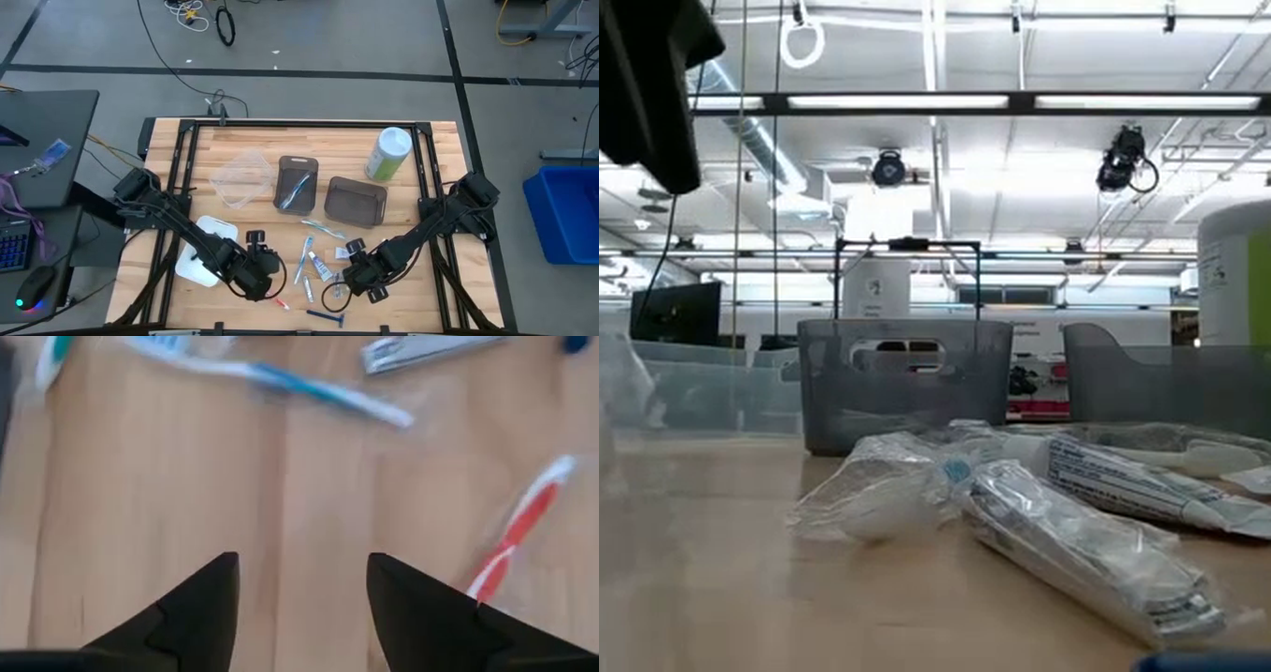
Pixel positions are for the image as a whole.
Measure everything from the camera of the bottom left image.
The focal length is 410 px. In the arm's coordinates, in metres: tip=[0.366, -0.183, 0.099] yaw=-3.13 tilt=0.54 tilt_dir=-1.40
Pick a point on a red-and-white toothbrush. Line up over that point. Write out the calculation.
Red-and-white toothbrush: pixel (517, 530)
Spot straight below the gripper: (308, 577)
Offset right in the image: about 0.100 m
Offset up in the image: about 0.021 m
Image right, in the arm's axes = (cos(yaw), sin(yaw)) = (cos(-3.13), sin(-3.13)) = (-1.000, -0.012)
Image up, in the arm's axes = (-sin(yaw), cos(yaw)) = (0.012, -1.000)
Move = offset right * image right + offset up * image up = 0.100 * (-1.000, -0.012) + 0.021 * (0.012, -1.000) = (-0.100, -0.022) m
New position = tip + move = (0.366, -0.183) + (-0.100, -0.022) = (0.266, -0.205) m
Distance to move = sqrt((-0.100)^2 + (-0.022)^2) = 0.102 m
Lined up before moving (within 0.02 m)? 0.102 >= 0.02, so no
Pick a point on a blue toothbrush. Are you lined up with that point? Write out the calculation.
Blue toothbrush: pixel (266, 375)
Spot straight below the gripper: (308, 577)
Offset right in the image: about -0.020 m
Offset up in the image: about 0.103 m
Image right, in the arm's axes = (cos(yaw), sin(yaw)) = (cos(-3.13), sin(-3.13)) = (-1.000, -0.012)
Image up, in the arm's axes = (-sin(yaw), cos(yaw)) = (0.012, -1.000)
Move = offset right * image right + offset up * image up = -0.020 * (-1.000, -0.012) + 0.103 * (0.012, -1.000) = (0.021, -0.103) m
New position = tip + move = (0.366, -0.183) + (0.021, -0.103) = (0.387, -0.286) m
Distance to move = sqrt(0.021^2 + (-0.103)^2) = 0.105 m
Lined up (within 0.02 m)? 0.105 >= 0.02, so no
